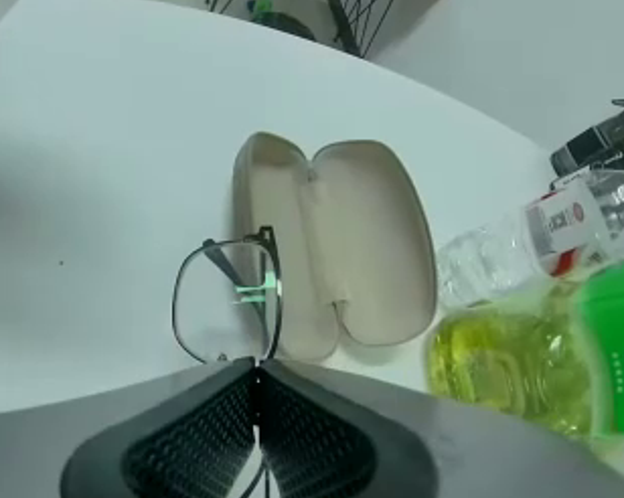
Along the camera's viewing axis, the point at (191, 468) is 7.1 cm out.
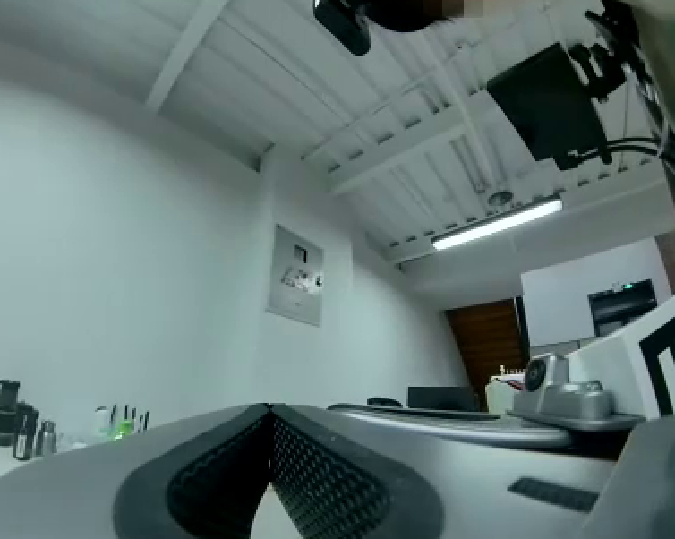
Along the camera's viewing axis, the point at (51, 208) is 81.7 cm out.
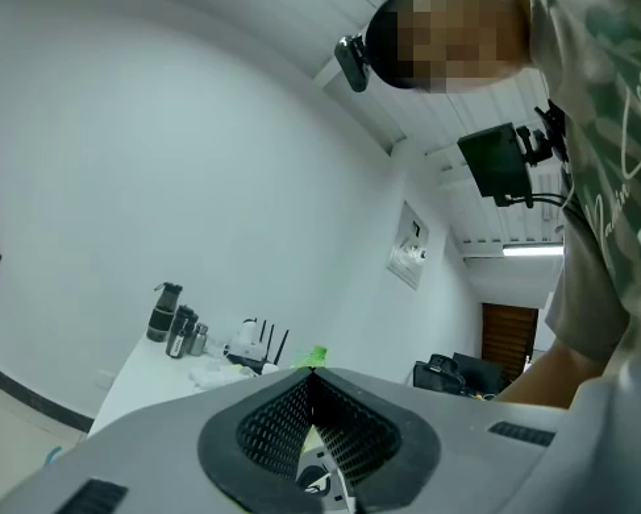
Along the camera's viewing axis, the point at (463, 193) is 212.8 cm out.
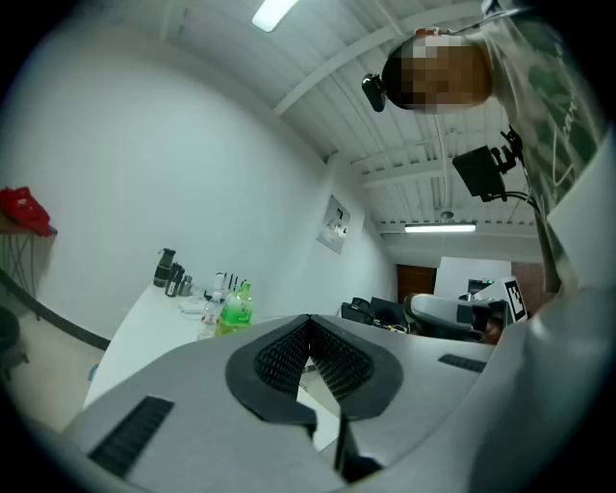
Along the camera's viewing axis, the point at (220, 178) is 105.3 cm out.
